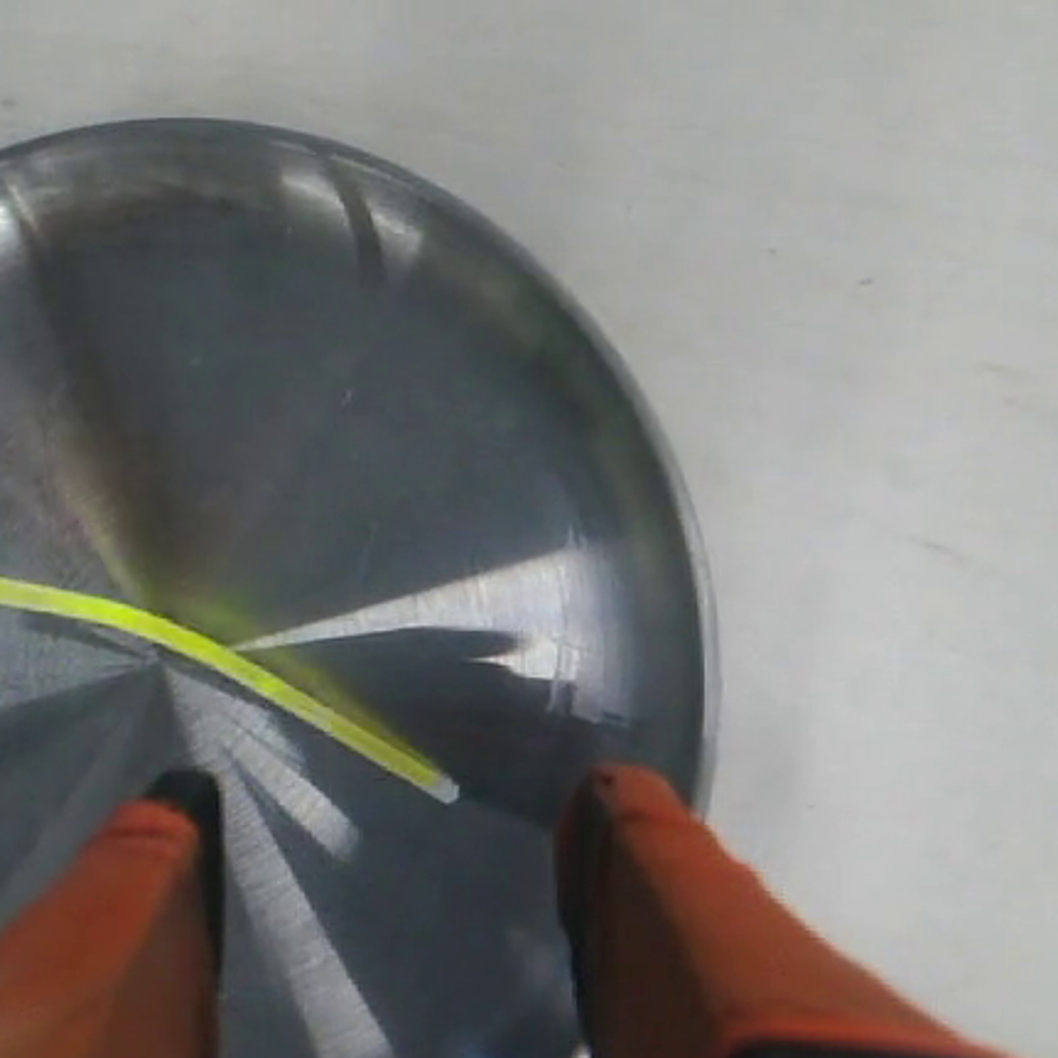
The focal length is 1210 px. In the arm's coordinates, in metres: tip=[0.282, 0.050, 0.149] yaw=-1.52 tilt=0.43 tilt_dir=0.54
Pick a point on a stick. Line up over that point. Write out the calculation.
Stick: at (119, 612)
Spot straight below the gripper: (536, 695)
Gap right in the image ≈ -0.100 m
Gap up in the image ≈ 0.016 m
Image right, in the arm's axes = (cos(yaw), sin(yaw)) = (cos(-1.52), sin(-1.52)) = (0.051, -0.999)
Image up, in the arm's axes = (-sin(yaw), cos(yaw)) = (0.999, 0.051)
Move = gap right · image right + gap up · image up = -0.100 · (0.051, -0.999) + 0.016 · (0.999, 0.051) = (0.011, 0.101) m
Target = tip + move = (0.282, 0.050) + (0.011, 0.101) = (0.293, 0.151) m
Length of the move = √(0.011² + 0.101²) = 0.102 m
Lined up to begin with (within 0.02 m)? 0.102 ≥ 0.02, so no
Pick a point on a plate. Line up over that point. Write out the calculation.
Plate: at (610, 443)
Spot straight below the gripper: (536, 695)
Gap right in the image ≈ 0.015 m
Gap up in the image ≈ 0.056 m
Image right, in the arm's axes = (cos(yaw), sin(yaw)) = (cos(-1.52), sin(-1.52)) = (0.051, -0.999)
Image up, in the arm's axes = (-sin(yaw), cos(yaw)) = (0.999, 0.051)
Move = gap right · image right + gap up · image up = 0.015 · (0.051, -0.999) + 0.056 · (0.999, 0.051) = (0.057, -0.012) m
Target = tip + move = (0.282, 0.050) + (0.057, -0.012) = (0.339, 0.038) m
Length of the move = √(0.057² + (-0.012)²) = 0.058 m
Lined up to begin with (within 0.02 m)? 0.058 ≥ 0.02, so no
